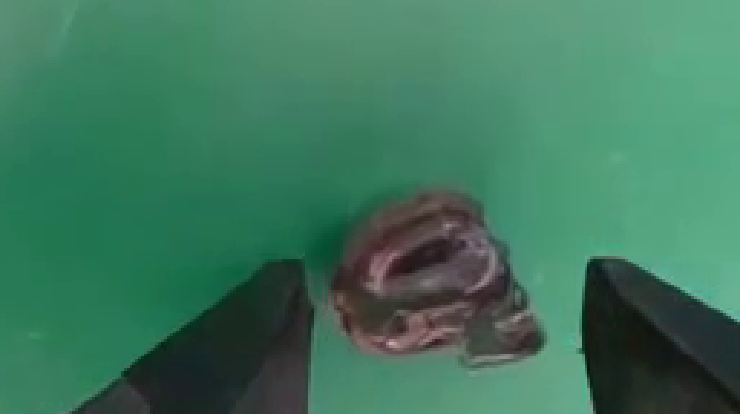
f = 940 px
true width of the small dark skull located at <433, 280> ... 2.0 centimeters
